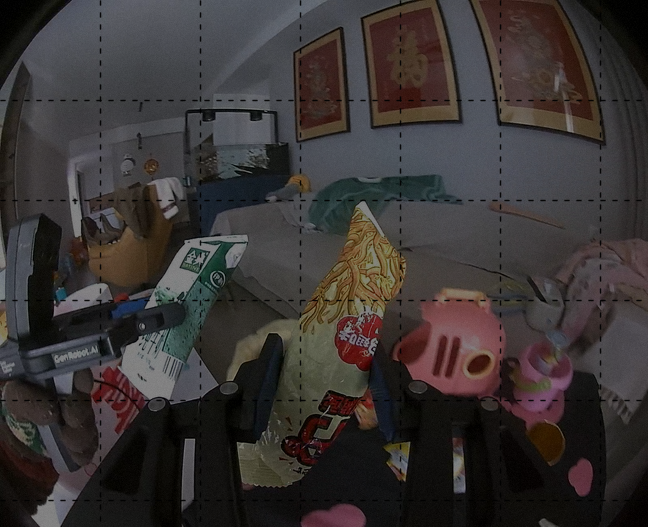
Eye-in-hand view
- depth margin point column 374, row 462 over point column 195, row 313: 80 mm
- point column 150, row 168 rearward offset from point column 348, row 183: 2397 mm
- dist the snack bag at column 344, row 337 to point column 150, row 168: 5967 mm
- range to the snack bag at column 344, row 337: 96 mm
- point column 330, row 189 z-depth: 1761 mm
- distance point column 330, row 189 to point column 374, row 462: 1735 mm
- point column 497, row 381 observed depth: 368 mm
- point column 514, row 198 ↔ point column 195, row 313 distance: 1483 mm
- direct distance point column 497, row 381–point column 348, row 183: 1603 mm
